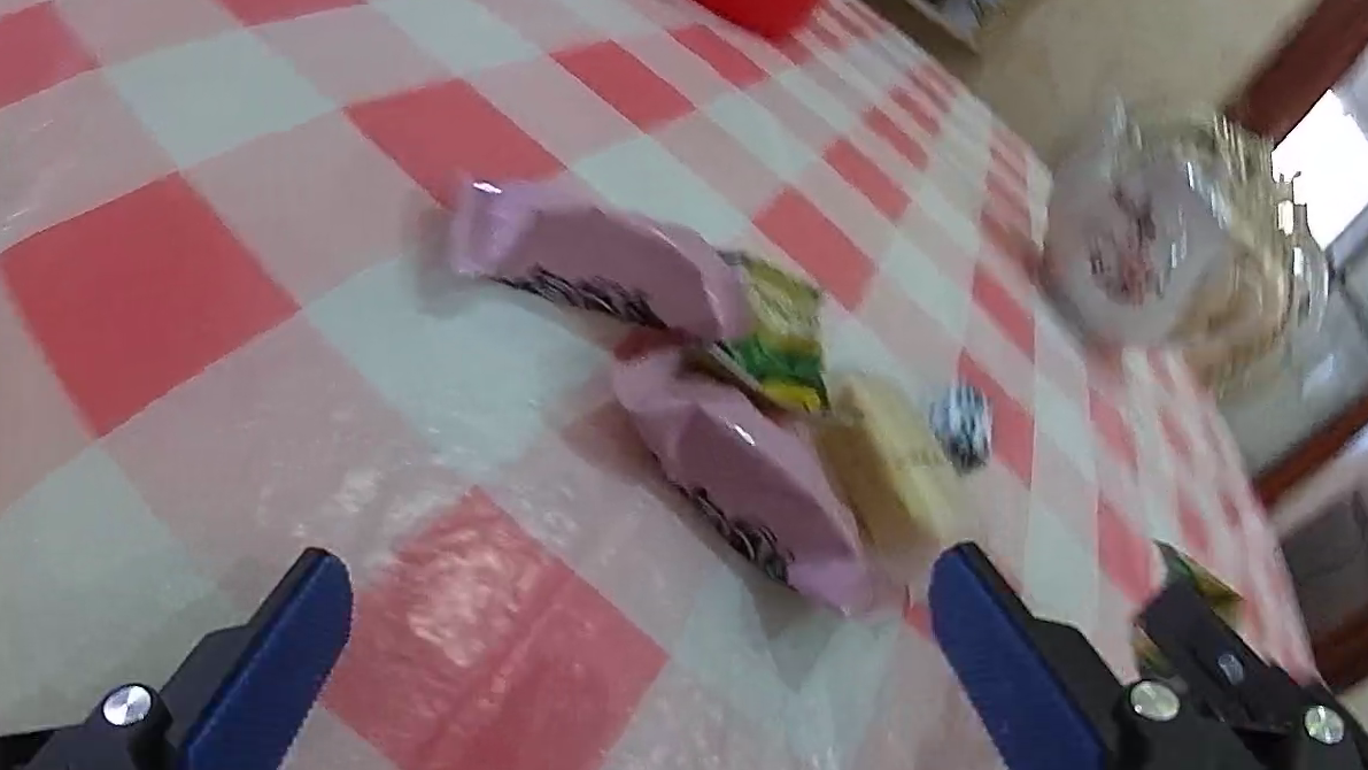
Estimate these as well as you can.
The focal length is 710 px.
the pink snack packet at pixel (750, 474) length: 9 cm.
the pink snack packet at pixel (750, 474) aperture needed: 3 cm.
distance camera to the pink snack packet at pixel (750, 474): 16 cm.
